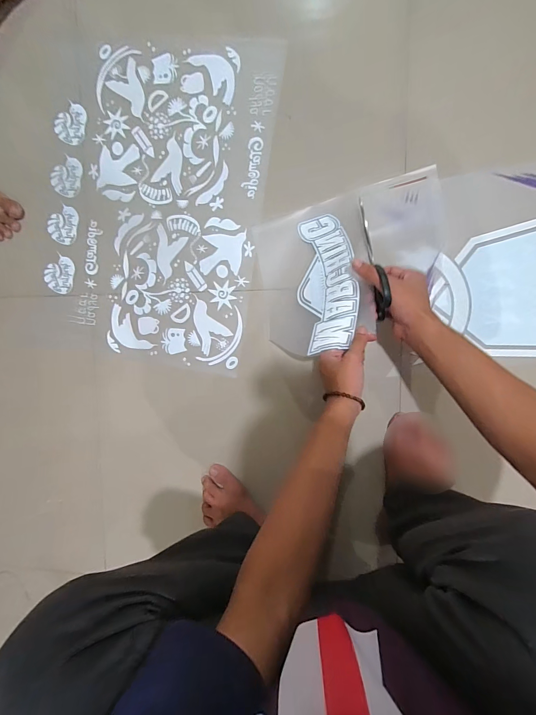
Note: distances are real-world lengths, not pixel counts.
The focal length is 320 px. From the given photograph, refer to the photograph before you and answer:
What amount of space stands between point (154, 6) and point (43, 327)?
0.751m

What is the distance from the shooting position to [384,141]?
582 mm

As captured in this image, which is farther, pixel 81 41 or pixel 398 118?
pixel 81 41

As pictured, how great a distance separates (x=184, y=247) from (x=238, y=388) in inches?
11.35

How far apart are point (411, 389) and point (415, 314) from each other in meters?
0.191

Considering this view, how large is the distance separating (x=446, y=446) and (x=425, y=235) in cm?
36.4

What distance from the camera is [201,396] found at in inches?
25.18

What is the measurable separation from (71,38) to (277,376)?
75.0cm

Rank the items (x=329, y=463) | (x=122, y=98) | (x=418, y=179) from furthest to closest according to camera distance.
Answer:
(x=122, y=98) > (x=418, y=179) > (x=329, y=463)

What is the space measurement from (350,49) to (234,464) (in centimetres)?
77.3

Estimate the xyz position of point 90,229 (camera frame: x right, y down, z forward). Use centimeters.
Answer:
(-35.1, -25.3, 63.6)

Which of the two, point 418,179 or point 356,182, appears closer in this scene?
point 418,179

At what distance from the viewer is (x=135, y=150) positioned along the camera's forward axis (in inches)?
24.00

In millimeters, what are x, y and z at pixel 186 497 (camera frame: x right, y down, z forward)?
(-164, 280, 648)

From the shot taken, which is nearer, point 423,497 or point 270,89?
point 423,497

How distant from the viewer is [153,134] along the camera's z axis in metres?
0.602

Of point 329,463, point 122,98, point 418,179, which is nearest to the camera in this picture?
point 329,463

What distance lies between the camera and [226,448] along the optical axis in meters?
0.637

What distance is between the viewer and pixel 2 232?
651 millimetres

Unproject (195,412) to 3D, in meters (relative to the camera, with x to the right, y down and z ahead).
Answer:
(-0.145, 0.109, 0.646)

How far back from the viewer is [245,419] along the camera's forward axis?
623mm

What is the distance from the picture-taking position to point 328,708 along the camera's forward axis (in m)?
0.182

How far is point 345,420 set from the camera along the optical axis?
426 millimetres
